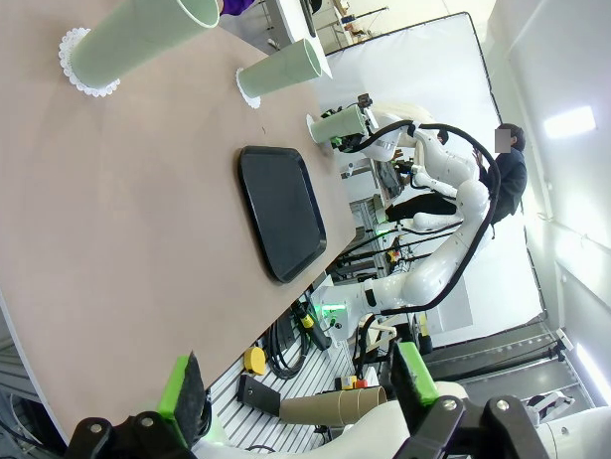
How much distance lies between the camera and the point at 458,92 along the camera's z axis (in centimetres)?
339.6

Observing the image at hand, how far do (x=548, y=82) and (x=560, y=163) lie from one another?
975 millimetres

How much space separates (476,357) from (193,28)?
434.8cm

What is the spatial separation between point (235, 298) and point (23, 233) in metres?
0.334

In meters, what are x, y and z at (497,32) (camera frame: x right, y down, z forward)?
(2.681, -2.750, 4.004)

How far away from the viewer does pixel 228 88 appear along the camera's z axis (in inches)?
26.65

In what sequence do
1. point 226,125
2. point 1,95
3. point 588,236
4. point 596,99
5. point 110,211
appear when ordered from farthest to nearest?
point 588,236 → point 596,99 → point 226,125 → point 110,211 → point 1,95

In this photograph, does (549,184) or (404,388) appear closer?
(404,388)

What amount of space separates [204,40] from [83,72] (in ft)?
1.288

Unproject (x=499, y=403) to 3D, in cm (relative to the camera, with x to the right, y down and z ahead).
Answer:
(5.9, 5.3, 9.0)

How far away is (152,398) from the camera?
318 millimetres

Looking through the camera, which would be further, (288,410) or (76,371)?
(288,410)

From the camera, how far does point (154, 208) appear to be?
40.4cm

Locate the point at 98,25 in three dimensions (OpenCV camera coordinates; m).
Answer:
(-0.207, -0.208, 0.281)

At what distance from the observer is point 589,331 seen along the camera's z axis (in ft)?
10.801

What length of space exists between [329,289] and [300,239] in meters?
0.368

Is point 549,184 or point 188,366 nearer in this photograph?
point 188,366

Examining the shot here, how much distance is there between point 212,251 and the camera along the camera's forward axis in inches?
19.58

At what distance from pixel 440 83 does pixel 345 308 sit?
320.6cm

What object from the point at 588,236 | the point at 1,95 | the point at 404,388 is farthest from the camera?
the point at 588,236

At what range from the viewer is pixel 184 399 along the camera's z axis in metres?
0.107

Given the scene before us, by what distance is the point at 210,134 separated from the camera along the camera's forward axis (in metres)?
0.577

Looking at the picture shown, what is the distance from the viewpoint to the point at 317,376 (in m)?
0.972
